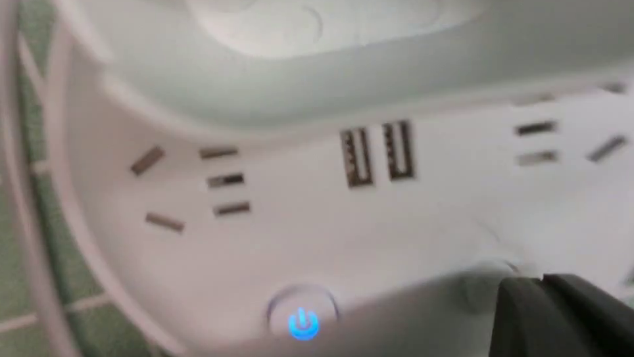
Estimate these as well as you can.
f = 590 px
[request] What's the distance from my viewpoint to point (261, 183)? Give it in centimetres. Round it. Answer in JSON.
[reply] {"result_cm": 12}
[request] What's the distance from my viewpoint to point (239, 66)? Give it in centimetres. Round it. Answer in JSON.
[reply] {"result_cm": 11}
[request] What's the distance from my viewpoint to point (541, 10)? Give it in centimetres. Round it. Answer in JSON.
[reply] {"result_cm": 10}
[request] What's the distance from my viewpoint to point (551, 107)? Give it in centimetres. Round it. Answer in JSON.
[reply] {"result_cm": 12}
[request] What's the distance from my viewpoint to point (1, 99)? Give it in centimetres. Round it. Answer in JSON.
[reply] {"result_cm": 14}
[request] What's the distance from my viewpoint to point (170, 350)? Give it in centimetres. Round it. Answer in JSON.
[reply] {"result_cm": 14}
